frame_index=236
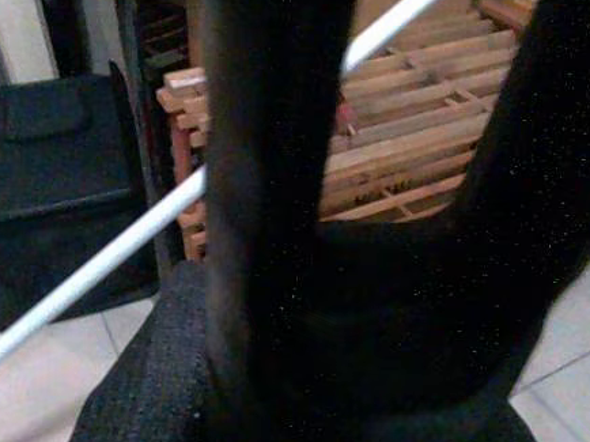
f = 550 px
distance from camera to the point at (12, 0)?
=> Roughly 116.8 cm
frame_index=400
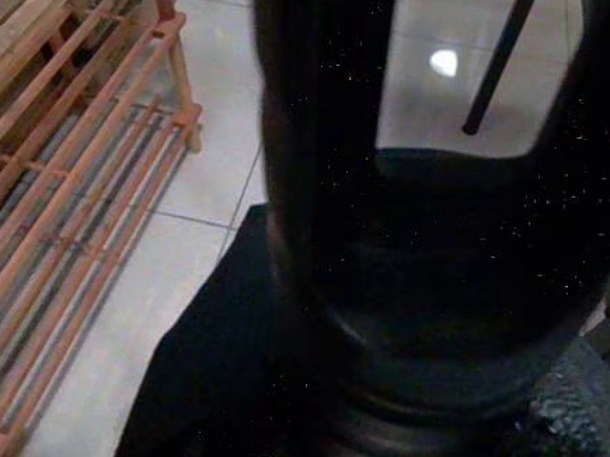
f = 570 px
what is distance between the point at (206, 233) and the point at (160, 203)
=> Roughly 9.4 cm
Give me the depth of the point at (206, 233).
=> Roughly 87.6 cm
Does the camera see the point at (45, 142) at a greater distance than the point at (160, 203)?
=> No
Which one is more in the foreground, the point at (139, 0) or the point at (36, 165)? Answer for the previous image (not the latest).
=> The point at (139, 0)
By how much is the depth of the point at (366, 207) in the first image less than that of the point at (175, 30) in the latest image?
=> 12.6 cm
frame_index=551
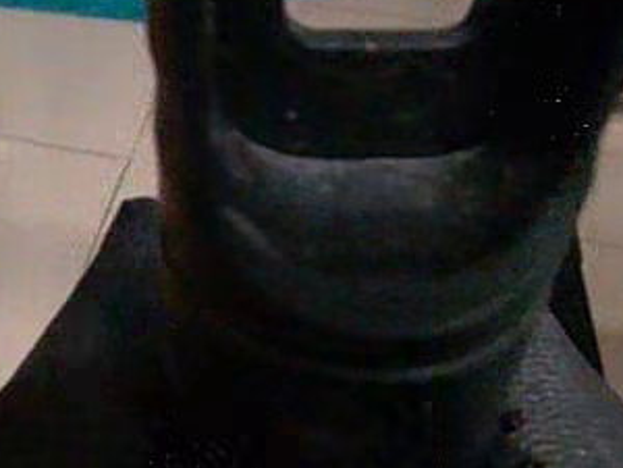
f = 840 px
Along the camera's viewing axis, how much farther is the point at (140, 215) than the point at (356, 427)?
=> Roughly 2.0 cm
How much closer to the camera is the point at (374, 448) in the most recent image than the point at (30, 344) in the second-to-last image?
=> 69.9 cm
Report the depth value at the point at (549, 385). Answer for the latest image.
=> Roughly 6.7 cm
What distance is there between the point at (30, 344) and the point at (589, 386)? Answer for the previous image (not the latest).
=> Roughly 80.3 cm
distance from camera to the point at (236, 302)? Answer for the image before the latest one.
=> Roughly 6.5 cm
